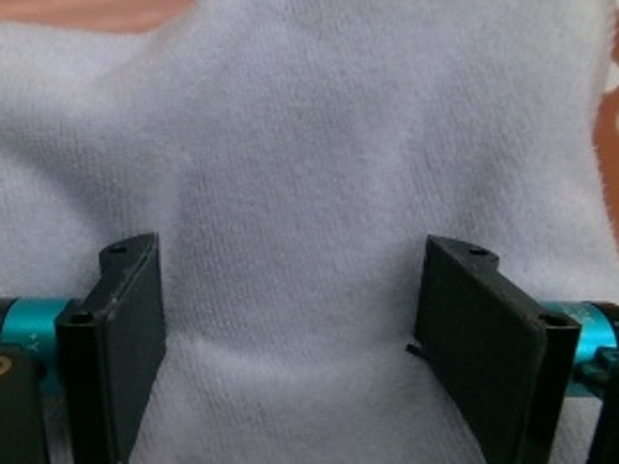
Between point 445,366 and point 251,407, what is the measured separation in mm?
39

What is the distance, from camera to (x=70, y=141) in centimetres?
9.3

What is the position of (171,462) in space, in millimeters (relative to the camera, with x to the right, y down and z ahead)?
(-28, 46, 96)

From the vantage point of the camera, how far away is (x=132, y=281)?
0.081 m

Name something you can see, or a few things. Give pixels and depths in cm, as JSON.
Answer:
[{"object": "white towel", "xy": [263, 145], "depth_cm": 10.8}]

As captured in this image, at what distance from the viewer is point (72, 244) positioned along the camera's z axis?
98 mm

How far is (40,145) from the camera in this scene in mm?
92

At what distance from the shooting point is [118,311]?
7.3 cm

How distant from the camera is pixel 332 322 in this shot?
11.3 centimetres

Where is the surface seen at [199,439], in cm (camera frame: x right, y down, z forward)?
(-2.3, 4.3, 9.9)

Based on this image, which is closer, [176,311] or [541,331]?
[541,331]

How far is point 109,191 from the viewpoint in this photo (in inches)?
3.87

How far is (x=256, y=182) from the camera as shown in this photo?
108 mm

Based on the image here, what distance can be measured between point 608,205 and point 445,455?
10.5 centimetres

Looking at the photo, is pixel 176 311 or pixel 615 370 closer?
pixel 615 370

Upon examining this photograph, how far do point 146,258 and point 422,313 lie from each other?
60mm

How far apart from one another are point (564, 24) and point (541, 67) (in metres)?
0.012
